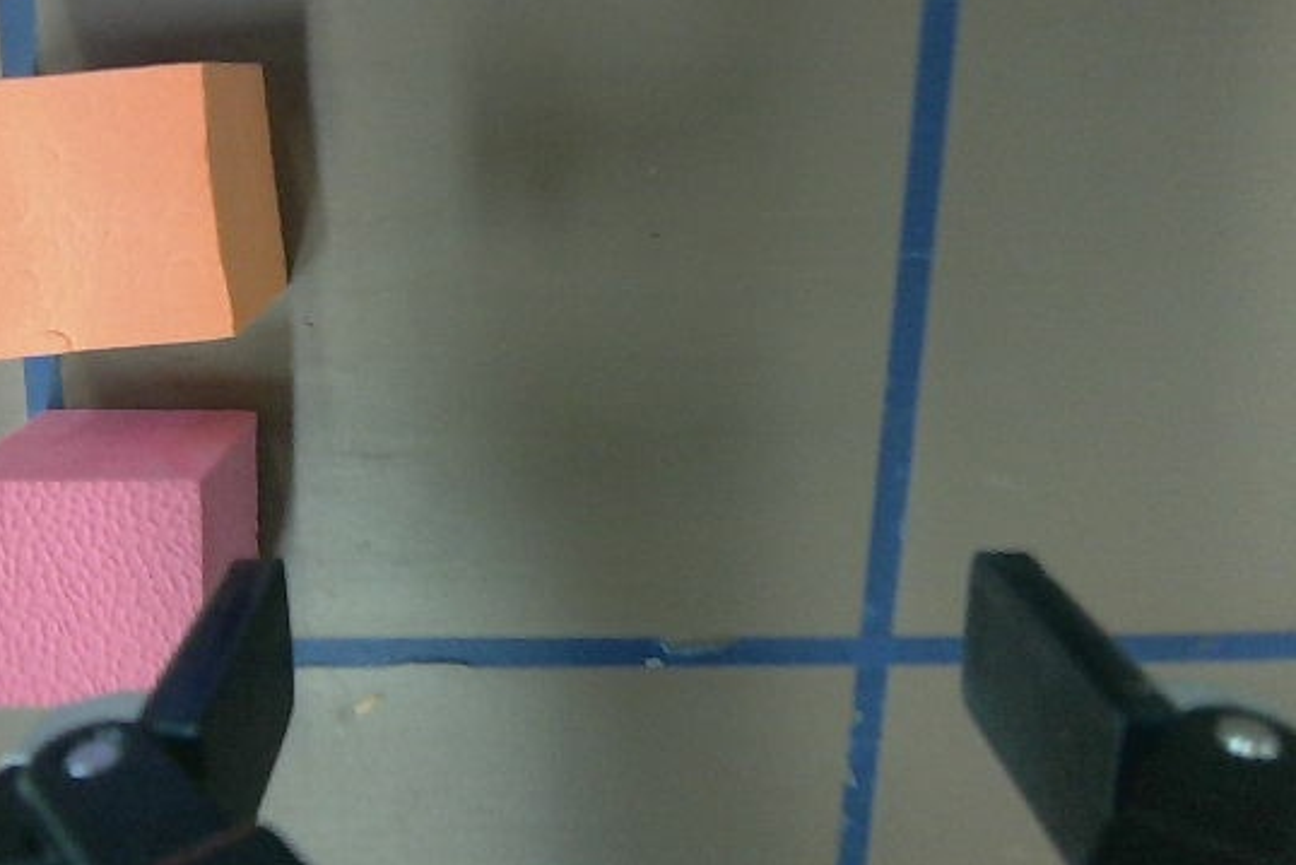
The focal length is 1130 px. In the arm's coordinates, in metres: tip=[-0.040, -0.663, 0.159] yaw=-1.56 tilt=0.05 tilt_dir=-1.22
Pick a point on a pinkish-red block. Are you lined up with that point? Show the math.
Pinkish-red block: pixel (95, 526)
Where the gripper would land: (574, 338)
Offset right in the picture ≈ -0.113 m
Offset up in the picture ≈ -0.029 m
Picture right, in the arm's axes = (cos(yaw), sin(yaw)) = (cos(-1.56), sin(-1.56)) = (0.011, -1.000)
Picture up, in the arm's axes = (-sin(yaw), cos(yaw)) = (1.000, 0.011)
Move = offset right · picture right + offset up · picture up = -0.113 · (0.011, -1.000) + (-0.029) · (1.000, 0.011) = (-0.030, 0.113) m
Target = tip + move = (-0.040, -0.663) + (-0.030, 0.113) = (-0.070, -0.550) m
Distance to move = √((-0.030)² + 0.113²) = 0.117 m
Lined up (within 0.02 m)? 0.117 ≥ 0.02, so no
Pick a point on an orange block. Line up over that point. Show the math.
Orange block: pixel (109, 206)
Where the gripper would land: (574, 338)
Offset right in the picture ≈ -0.105 m
Offset up in the picture ≈ 0.045 m
Picture right, in the arm's axes = (cos(yaw), sin(yaw)) = (cos(-1.56), sin(-1.56)) = (0.011, -1.000)
Picture up, in the arm's axes = (-sin(yaw), cos(yaw)) = (1.000, 0.011)
Move = offset right · picture right + offset up · picture up = -0.105 · (0.011, -1.000) + 0.045 · (1.000, 0.011) = (0.044, 0.105) m
Target = tip + move = (-0.040, -0.663) + (0.044, 0.105) = (0.004, -0.558) m
Distance to move = √(0.044² + 0.105²) = 0.114 m
Lined up before moving (within 0.02 m)? 0.114 ≥ 0.02, so no
